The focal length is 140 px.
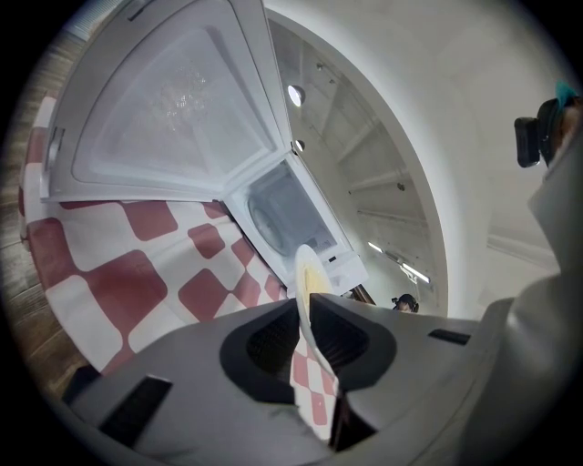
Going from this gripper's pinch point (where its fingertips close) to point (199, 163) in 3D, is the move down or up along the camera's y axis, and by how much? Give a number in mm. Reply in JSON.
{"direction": "up", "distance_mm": 167}

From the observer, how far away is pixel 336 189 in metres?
4.26

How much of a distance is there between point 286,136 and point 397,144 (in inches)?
57.87

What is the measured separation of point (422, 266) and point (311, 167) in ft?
13.85

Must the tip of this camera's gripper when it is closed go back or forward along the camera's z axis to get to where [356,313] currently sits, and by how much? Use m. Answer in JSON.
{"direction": "back", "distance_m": 0.040}

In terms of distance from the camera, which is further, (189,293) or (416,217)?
(416,217)

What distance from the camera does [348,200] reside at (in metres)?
4.36

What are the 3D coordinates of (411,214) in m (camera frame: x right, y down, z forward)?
(2.377, -0.337, 2.408)

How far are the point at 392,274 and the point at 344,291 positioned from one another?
5145 millimetres

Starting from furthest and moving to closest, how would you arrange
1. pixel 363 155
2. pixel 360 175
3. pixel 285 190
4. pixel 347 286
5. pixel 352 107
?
pixel 360 175 → pixel 363 155 → pixel 352 107 → pixel 285 190 → pixel 347 286

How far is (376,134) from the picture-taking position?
6.612ft

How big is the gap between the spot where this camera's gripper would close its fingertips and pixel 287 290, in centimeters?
33.0

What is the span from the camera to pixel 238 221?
1.200ft

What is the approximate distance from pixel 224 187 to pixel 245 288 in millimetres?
243

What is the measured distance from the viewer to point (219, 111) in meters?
0.13

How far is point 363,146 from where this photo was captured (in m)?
2.54

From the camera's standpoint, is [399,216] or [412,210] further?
[399,216]

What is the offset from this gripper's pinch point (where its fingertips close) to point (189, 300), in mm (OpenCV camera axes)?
(-158, 45, 40)

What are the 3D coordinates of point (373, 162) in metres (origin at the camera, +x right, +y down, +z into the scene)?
(1.639, -1.473, 2.584)

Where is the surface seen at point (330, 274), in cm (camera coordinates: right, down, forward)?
(9.0, 12.4, 37.1)

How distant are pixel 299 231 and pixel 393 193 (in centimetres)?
296.8

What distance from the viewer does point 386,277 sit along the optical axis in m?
4.21

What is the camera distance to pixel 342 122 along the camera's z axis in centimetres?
256.5

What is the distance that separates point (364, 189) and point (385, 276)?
3090 mm

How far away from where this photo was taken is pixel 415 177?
110.5 centimetres

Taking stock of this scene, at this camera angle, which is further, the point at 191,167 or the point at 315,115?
the point at 315,115

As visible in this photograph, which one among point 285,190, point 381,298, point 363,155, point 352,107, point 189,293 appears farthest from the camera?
point 381,298
